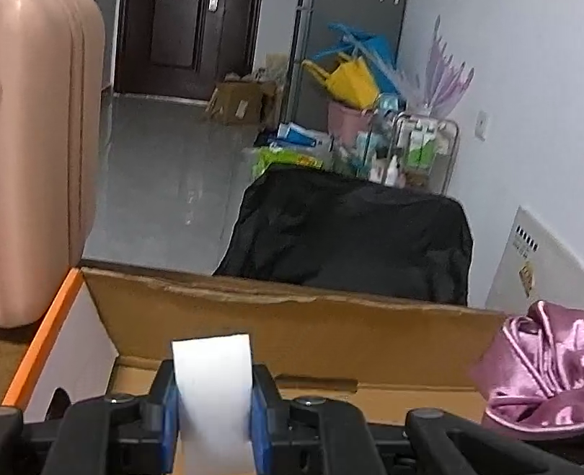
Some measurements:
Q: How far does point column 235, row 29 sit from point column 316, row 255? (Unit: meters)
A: About 3.7 m apart.
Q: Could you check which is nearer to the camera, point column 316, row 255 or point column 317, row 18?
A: Point column 316, row 255, I think.
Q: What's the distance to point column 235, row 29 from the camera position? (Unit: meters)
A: Its depth is about 4.3 m.
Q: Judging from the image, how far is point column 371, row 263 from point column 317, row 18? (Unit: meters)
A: 1.9 m
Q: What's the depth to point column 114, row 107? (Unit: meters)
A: That's 4.1 m.
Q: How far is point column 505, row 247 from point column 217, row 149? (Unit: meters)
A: Best guess: 2.4 m.
